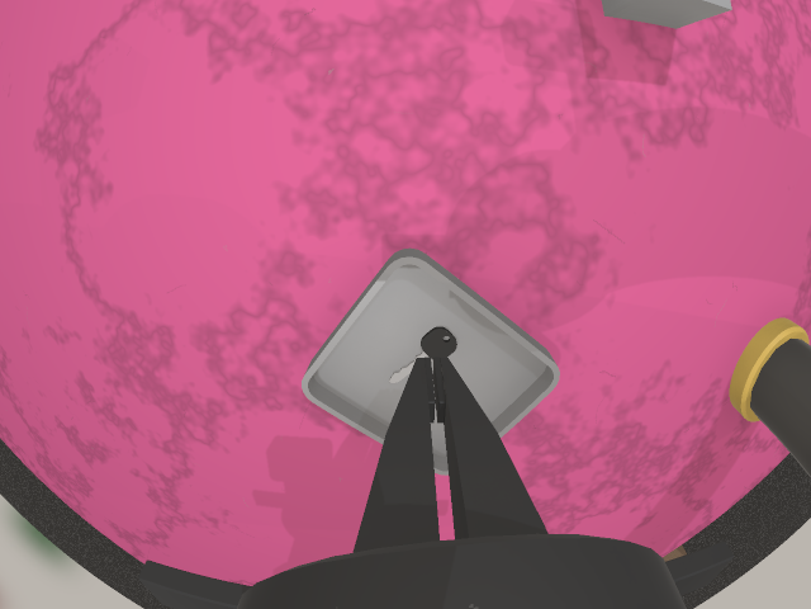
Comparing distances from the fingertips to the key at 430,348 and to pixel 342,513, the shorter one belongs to the key at 430,348.
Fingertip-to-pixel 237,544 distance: 0.32 m.
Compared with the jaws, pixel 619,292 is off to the right.
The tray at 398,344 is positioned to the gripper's left.
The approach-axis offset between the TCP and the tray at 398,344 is 0.06 m.
